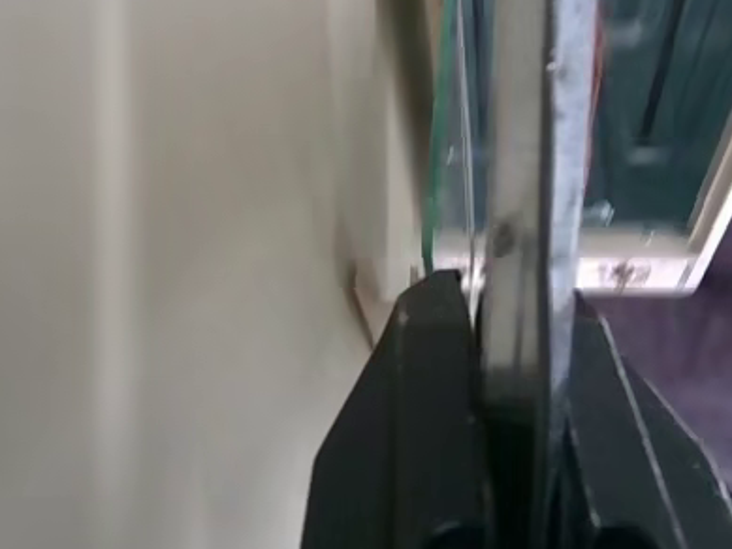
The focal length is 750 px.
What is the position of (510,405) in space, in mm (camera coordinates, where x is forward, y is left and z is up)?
(65, -13, -11)

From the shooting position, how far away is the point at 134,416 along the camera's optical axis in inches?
3.93

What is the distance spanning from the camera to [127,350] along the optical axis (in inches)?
3.85

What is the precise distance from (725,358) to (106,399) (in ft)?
3.069

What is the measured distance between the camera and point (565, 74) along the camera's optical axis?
2.31 inches

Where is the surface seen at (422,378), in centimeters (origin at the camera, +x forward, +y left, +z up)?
(6.7, -0.5, -0.9)

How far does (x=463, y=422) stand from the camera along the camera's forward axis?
63mm

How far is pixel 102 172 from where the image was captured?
92 mm

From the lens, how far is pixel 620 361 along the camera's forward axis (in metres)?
0.069

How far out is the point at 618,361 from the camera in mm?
69

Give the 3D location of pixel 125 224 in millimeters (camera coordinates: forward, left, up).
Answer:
(97, 30, 6)

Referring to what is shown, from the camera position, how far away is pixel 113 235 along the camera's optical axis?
95 millimetres

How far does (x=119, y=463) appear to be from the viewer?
0.097 meters
